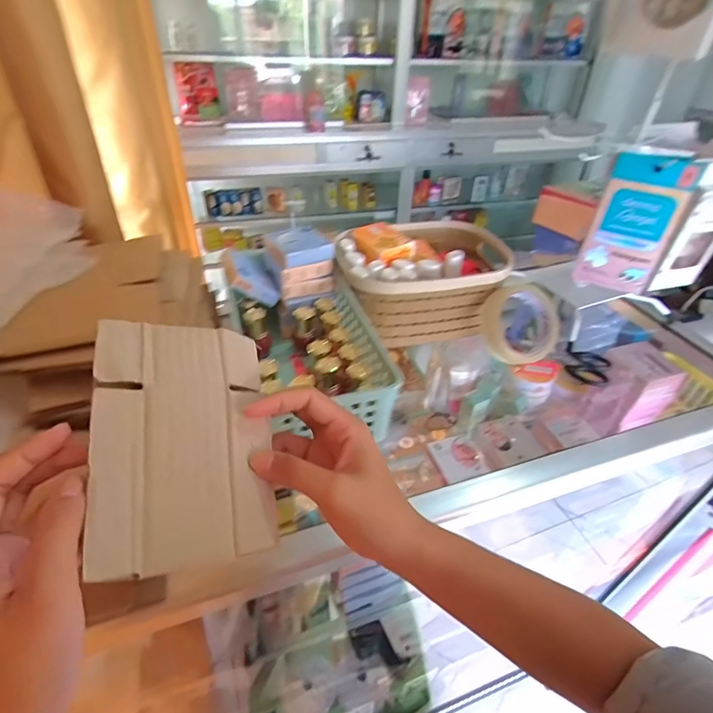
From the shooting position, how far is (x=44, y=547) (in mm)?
190

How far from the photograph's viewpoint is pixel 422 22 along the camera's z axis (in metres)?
1.835

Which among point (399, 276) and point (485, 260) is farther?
point (485, 260)

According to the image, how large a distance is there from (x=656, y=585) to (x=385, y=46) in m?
2.084

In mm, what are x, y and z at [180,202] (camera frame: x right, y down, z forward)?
(-551, -482, 1342)

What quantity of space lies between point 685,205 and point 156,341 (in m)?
0.521

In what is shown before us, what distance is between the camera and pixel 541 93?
2177 millimetres

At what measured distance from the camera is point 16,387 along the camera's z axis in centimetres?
35.4

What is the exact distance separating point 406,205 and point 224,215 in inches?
31.12

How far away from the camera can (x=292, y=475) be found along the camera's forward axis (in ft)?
0.821

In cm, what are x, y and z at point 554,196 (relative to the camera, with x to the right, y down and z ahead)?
(36.1, -29.1, 78.0)

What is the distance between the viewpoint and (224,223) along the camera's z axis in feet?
6.120

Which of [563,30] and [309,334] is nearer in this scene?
[309,334]

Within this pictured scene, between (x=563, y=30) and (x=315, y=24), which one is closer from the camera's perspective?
(x=315, y=24)

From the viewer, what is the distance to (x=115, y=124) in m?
0.861

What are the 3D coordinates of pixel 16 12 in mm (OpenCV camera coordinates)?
(-367, -372, 463)

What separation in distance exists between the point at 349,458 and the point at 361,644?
3.523 feet

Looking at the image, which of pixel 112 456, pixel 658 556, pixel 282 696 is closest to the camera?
pixel 112 456

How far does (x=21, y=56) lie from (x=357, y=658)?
1332mm

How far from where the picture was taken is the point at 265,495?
10.29 inches

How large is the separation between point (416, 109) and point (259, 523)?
2045 mm

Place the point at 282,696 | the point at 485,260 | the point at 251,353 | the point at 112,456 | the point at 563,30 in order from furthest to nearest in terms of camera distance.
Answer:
the point at 563,30
the point at 282,696
the point at 485,260
the point at 251,353
the point at 112,456

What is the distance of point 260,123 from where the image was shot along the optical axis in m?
1.747
